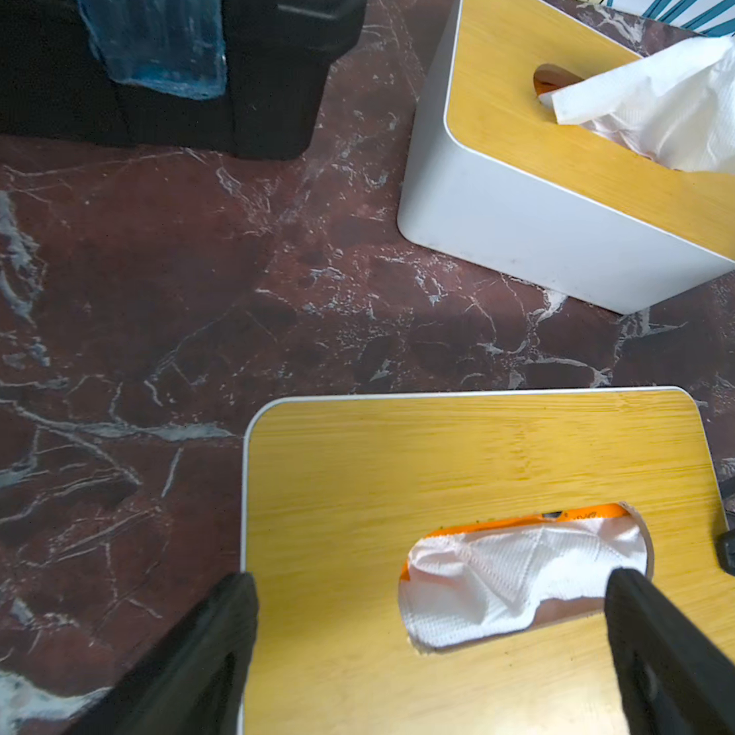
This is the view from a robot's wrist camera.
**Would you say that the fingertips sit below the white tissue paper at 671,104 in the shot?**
yes

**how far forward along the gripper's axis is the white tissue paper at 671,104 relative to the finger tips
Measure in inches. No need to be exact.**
8 inches

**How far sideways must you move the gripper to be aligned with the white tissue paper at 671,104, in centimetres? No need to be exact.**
13 centimetres to the right

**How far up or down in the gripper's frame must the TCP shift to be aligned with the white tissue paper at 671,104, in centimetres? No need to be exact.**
8 centimetres up

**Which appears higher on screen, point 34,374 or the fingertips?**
point 34,374

